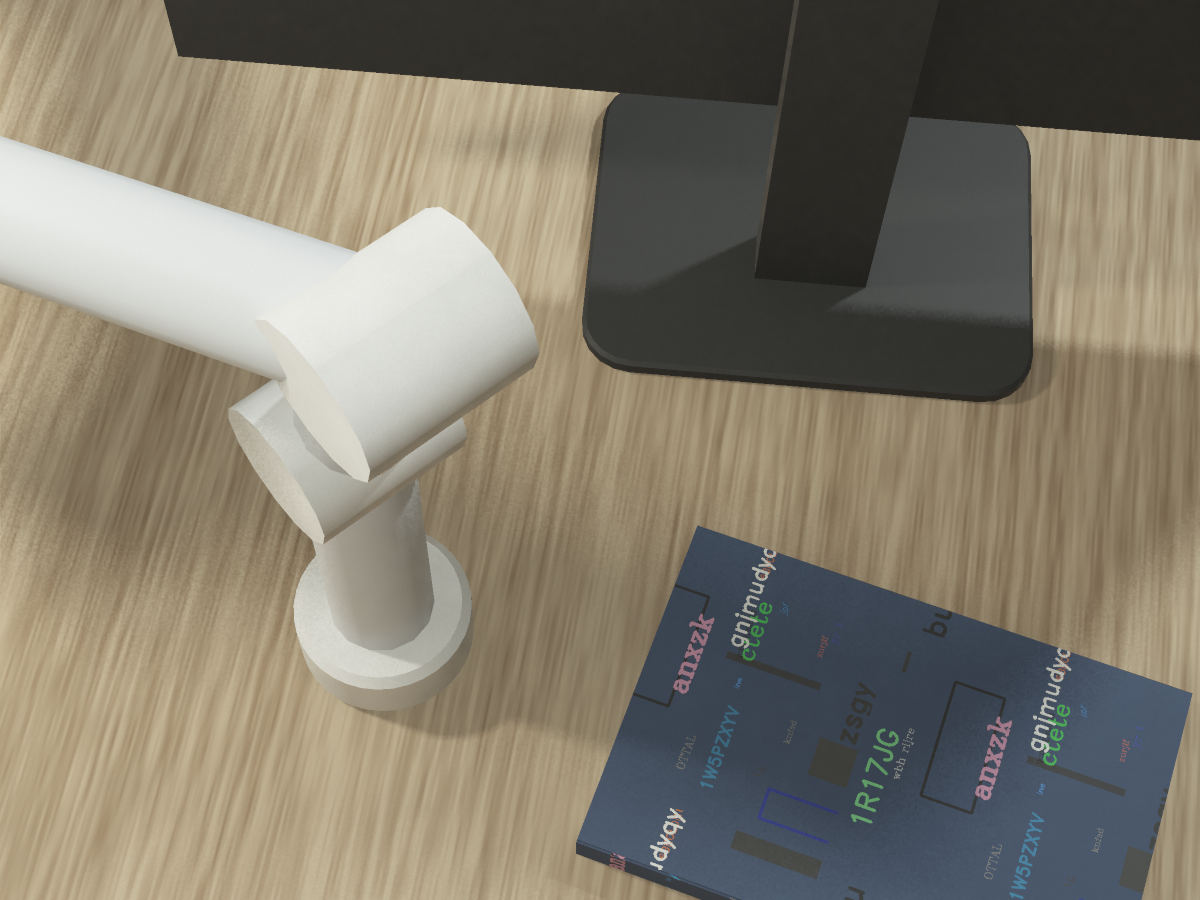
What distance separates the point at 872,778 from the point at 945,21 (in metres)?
0.325

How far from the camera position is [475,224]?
40.37 inches

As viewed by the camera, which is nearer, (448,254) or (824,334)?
(448,254)

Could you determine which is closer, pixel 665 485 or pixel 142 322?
pixel 142 322

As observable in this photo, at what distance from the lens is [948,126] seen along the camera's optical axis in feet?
3.434

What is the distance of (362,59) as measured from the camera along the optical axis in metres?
0.918

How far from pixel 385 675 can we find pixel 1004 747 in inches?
10.65

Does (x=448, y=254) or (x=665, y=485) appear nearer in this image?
(x=448, y=254)

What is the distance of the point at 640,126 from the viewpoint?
1043mm

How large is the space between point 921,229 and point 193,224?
48.4 centimetres

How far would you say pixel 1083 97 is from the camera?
2.943 feet

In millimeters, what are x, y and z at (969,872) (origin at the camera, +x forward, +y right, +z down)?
(859, 156, 179)

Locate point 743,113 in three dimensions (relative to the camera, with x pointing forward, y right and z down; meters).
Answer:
(1.048, 0.074, -0.173)

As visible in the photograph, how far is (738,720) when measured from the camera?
88.8 centimetres

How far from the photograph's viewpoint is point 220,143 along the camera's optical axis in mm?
1045

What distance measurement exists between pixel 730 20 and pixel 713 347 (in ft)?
0.574

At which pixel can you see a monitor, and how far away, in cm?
(830, 164), 91.3 cm

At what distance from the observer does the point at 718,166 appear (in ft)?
3.387
